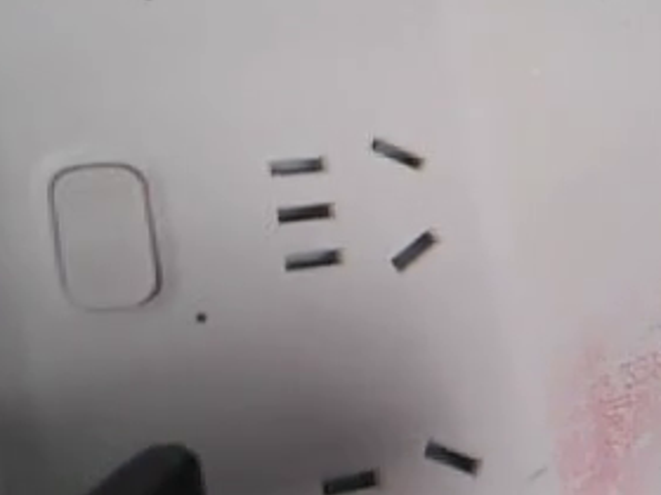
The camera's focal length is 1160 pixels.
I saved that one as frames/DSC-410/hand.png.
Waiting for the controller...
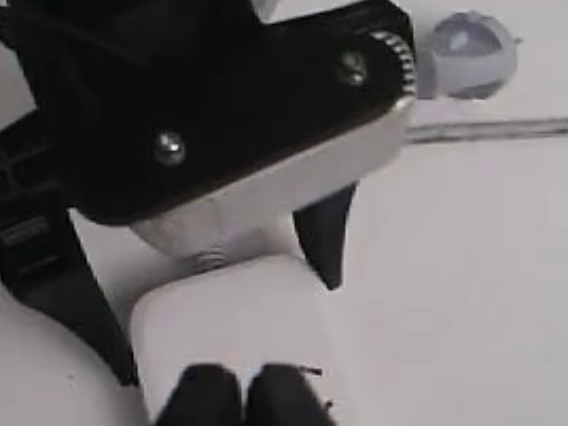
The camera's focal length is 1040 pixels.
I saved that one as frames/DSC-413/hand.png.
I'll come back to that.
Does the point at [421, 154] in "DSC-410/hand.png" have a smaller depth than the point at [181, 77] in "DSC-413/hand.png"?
yes
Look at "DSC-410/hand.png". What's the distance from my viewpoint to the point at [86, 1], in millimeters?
151
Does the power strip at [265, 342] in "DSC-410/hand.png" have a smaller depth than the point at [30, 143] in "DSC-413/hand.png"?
yes
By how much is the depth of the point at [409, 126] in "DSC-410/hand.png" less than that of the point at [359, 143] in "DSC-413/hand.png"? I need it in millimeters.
68
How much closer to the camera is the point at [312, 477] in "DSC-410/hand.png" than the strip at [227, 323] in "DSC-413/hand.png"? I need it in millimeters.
202
